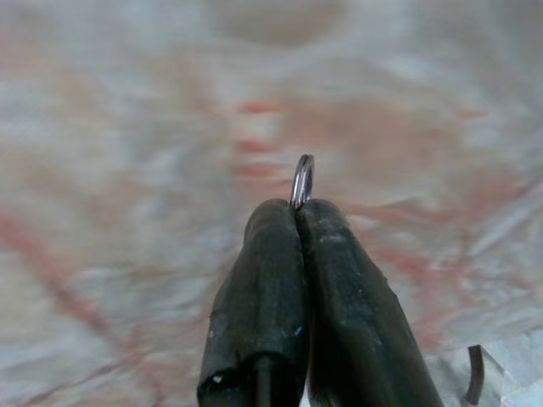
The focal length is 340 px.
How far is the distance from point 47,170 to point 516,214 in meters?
0.37

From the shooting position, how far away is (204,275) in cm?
27.4

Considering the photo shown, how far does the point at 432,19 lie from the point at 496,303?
43.6cm

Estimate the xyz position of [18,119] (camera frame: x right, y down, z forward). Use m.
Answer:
(-0.119, -0.038, 0.161)

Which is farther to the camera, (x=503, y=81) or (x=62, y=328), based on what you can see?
(x=62, y=328)

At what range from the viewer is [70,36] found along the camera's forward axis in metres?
0.14

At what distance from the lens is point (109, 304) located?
0.895ft

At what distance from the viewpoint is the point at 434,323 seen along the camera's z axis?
46.1cm

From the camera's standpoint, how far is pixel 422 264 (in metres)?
0.34

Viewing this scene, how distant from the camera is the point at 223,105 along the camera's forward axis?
180 millimetres

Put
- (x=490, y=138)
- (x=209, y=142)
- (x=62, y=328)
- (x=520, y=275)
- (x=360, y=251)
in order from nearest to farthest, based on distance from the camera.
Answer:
(x=360, y=251) < (x=209, y=142) < (x=490, y=138) < (x=62, y=328) < (x=520, y=275)

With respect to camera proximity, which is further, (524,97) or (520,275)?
(520,275)

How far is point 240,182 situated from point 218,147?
0.03m

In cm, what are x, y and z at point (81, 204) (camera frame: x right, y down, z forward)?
(-11.2, 0.3, 20.2)

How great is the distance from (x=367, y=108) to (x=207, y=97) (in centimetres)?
9.2

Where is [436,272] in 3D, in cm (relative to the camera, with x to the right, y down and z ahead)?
(17.7, 7.7, 35.6)

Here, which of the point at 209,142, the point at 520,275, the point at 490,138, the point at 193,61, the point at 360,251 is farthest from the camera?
the point at 520,275

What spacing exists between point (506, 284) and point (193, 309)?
0.38 m

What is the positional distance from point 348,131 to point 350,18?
64mm

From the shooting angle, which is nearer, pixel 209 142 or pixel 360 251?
pixel 360 251

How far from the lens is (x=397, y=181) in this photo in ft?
0.80

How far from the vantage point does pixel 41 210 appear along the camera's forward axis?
19.8 centimetres

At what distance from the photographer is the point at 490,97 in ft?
0.69
